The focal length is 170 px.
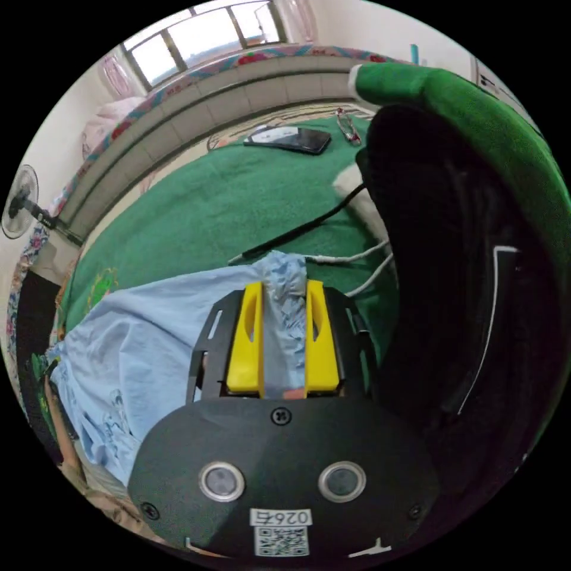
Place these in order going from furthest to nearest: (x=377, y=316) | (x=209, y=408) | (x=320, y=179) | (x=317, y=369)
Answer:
1. (x=320, y=179)
2. (x=377, y=316)
3. (x=317, y=369)
4. (x=209, y=408)

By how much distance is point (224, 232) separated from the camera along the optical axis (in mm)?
245

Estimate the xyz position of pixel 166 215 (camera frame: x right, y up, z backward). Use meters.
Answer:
(-0.276, 0.165, -0.300)

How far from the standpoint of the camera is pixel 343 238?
0.686 feet

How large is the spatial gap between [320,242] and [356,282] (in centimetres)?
7.0

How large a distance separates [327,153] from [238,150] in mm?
229

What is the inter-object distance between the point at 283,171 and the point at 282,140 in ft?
0.430

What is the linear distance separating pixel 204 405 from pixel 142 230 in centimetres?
46.2

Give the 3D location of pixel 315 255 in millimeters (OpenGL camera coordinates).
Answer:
(36, 41, -205)

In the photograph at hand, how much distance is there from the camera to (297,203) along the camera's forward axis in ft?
0.790

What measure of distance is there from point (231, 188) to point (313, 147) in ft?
0.644

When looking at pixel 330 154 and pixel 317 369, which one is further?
pixel 330 154

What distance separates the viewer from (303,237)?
0.217 m

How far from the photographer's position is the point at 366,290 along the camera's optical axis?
18.7 cm

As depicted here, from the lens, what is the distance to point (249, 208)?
0.254 metres

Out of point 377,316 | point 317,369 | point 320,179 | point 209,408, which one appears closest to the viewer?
point 209,408

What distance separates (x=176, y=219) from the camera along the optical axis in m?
0.285

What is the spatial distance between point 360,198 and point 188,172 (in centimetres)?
45.1

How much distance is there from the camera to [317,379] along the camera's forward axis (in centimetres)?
6.2

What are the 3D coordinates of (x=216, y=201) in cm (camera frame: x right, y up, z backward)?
(-13.6, 16.5, -27.8)

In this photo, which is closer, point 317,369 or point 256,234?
point 317,369

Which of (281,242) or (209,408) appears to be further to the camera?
(281,242)

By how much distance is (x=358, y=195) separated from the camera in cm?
17.9
